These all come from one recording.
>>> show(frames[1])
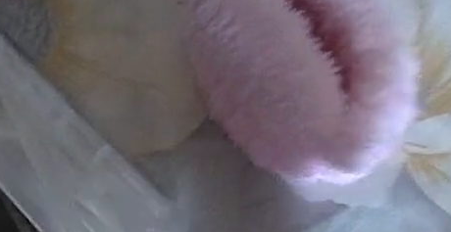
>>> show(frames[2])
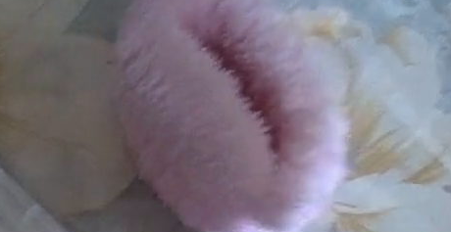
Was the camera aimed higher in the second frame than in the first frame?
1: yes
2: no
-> 1
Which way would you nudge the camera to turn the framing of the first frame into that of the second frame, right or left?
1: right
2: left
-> 1
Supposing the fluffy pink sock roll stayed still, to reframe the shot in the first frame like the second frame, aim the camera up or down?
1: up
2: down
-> 1
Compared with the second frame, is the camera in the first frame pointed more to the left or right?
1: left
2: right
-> 1
